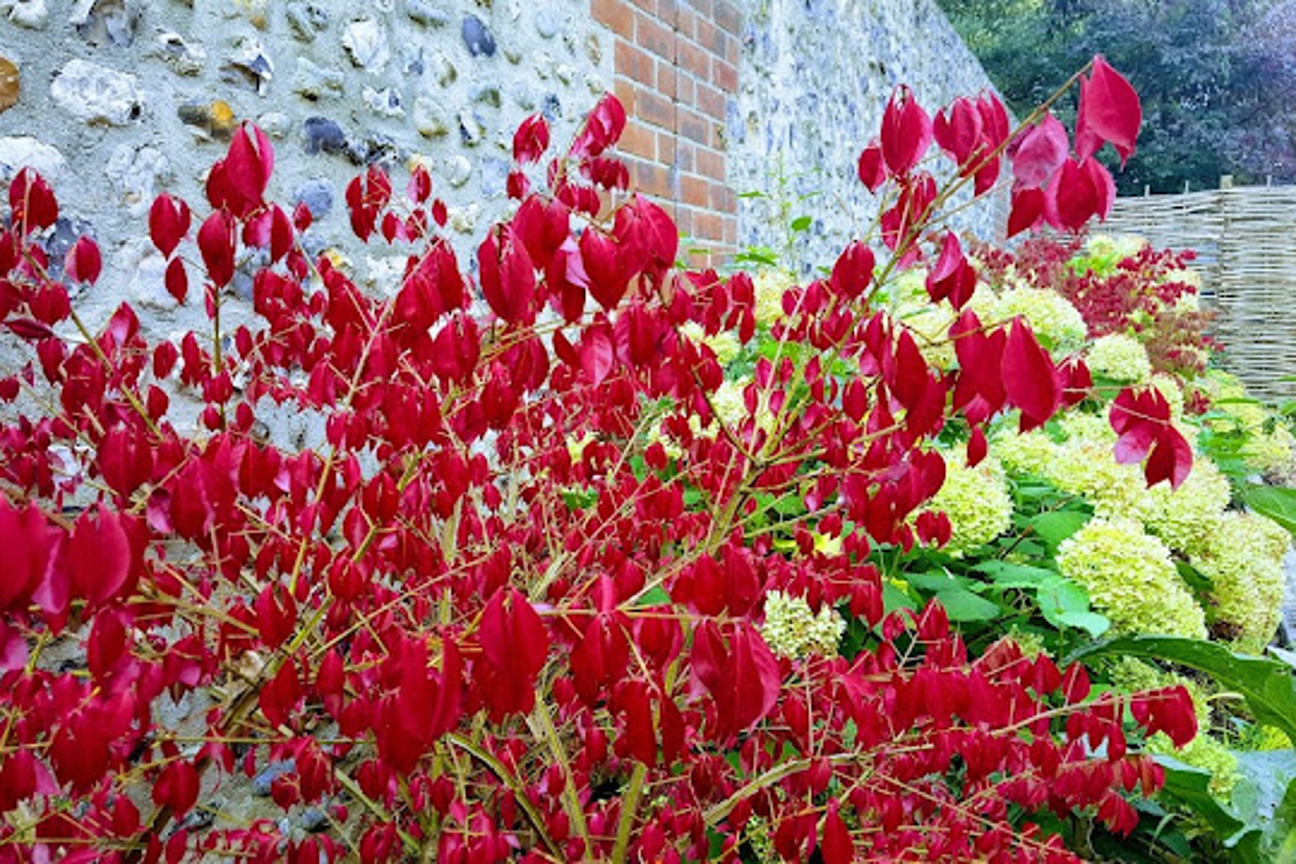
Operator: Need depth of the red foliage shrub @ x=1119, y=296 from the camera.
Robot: 14.7 feet
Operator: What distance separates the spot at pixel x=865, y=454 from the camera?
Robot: 5.3 feet
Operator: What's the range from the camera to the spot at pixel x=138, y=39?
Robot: 5.9 feet
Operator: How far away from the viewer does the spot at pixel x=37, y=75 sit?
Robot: 5.6 feet
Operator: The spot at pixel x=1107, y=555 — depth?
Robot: 6.5 feet
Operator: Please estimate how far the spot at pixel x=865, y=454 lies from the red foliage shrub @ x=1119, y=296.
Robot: 10.8 feet
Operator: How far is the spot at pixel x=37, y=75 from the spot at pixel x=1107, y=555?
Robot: 6.1 feet
